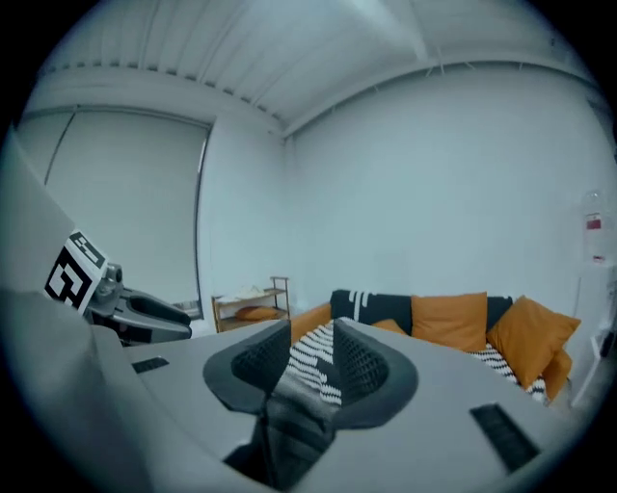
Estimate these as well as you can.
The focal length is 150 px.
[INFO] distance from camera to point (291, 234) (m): 2.16
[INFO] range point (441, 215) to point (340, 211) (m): 1.01
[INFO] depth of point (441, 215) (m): 0.98
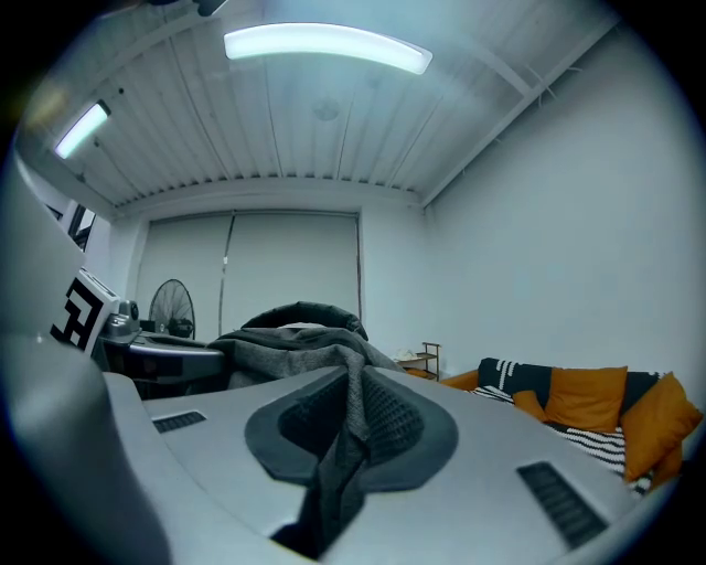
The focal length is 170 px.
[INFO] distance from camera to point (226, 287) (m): 2.05
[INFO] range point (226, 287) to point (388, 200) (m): 2.80
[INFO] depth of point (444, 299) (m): 2.36
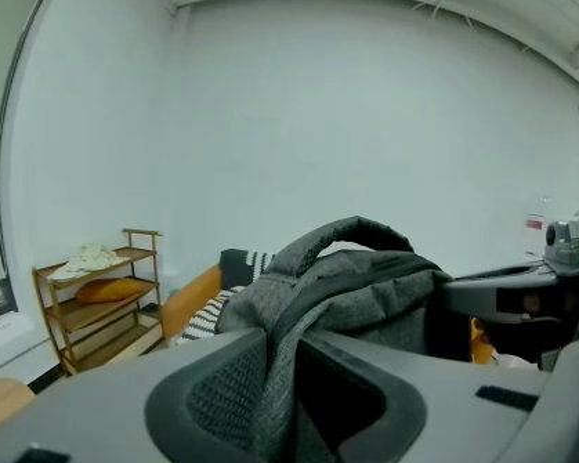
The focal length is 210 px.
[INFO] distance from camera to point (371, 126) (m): 1.46
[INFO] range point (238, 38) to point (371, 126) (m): 1.44
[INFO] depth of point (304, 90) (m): 1.48
